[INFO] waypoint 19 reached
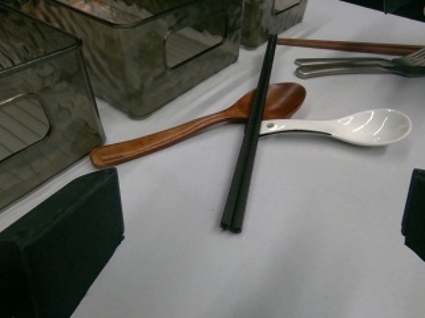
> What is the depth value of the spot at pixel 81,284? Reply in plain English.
Roughly 71 mm from the viewpoint.
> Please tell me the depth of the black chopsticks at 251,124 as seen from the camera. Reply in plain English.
Approximately 222 mm.
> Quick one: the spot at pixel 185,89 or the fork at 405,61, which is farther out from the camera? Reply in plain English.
The fork at 405,61 sits farther back.
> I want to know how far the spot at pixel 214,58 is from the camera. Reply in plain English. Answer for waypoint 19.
280 mm from the camera.
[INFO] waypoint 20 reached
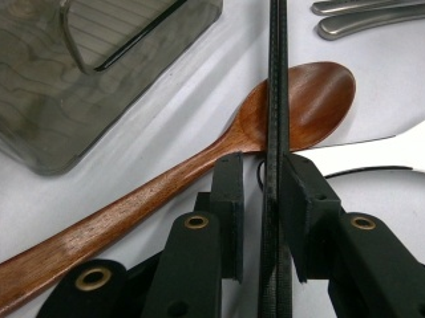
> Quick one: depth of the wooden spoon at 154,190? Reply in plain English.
Maybe 117 mm.
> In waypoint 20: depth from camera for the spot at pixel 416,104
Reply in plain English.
Estimated at 157 mm.
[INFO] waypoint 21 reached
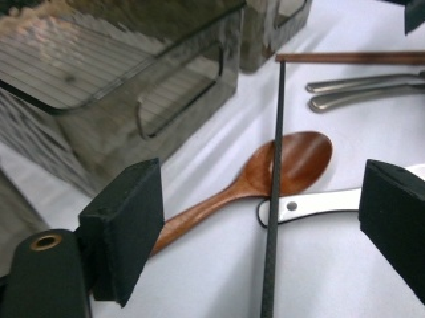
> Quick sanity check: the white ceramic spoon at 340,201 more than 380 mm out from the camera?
no
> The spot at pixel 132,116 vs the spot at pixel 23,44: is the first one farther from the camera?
no
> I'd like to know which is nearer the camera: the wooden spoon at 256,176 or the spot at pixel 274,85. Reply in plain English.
It's the wooden spoon at 256,176.
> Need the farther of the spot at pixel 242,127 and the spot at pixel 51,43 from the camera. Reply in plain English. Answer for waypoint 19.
Looks like the spot at pixel 242,127.
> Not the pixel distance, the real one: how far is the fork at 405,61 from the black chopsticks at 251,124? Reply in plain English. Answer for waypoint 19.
My estimate is 255 mm.
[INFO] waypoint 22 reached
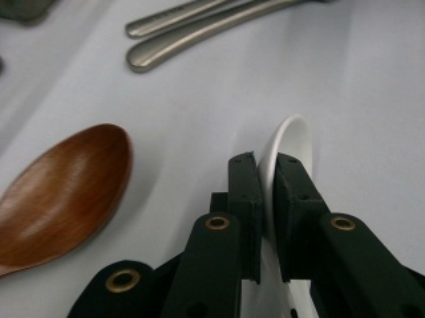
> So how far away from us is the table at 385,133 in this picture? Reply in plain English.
Roughly 139 mm from the viewpoint.
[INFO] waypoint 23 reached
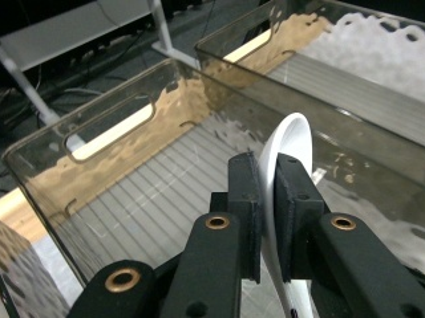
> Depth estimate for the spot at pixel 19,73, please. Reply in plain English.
It's 1295 mm away.
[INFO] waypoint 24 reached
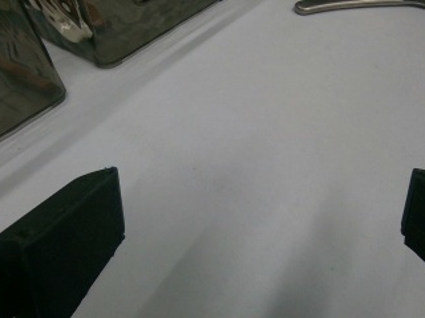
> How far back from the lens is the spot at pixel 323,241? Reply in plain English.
It's about 128 mm away.
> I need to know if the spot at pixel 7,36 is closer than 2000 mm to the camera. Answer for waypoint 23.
yes
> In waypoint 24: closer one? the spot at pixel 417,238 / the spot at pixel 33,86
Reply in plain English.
It's the spot at pixel 417,238.
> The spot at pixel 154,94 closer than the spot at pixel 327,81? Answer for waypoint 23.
yes
